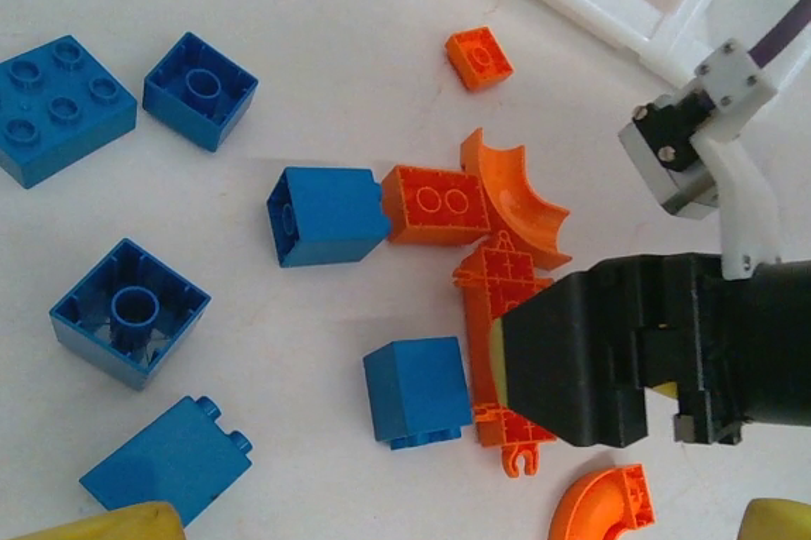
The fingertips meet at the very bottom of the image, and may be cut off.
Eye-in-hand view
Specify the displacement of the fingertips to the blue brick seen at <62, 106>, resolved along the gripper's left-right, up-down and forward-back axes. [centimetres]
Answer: left 13.9 cm, up 5.7 cm, forward 13.7 cm
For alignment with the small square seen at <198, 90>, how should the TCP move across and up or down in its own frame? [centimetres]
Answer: left 10.7 cm, up 6.0 cm
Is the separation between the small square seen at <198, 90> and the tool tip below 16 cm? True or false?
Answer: false
